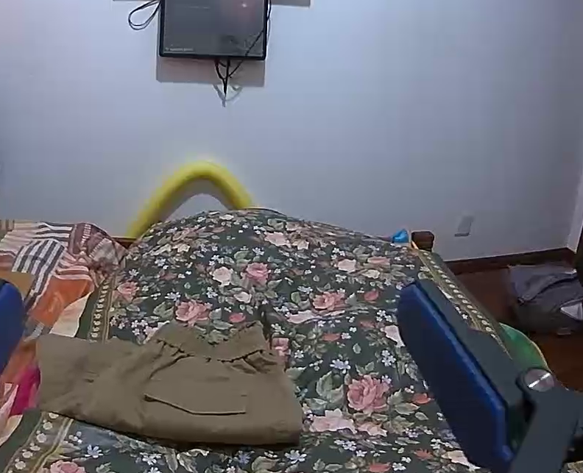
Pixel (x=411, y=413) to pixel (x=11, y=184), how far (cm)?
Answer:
175 centimeters
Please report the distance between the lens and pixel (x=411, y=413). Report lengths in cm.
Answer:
56 centimeters
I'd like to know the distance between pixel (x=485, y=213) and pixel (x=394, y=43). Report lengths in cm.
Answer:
99 centimeters
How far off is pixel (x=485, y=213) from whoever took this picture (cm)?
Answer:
217 centimeters
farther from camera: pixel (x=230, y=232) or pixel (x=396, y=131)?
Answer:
Pixel (x=396, y=131)
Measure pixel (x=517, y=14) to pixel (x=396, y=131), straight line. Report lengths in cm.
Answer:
90 centimeters
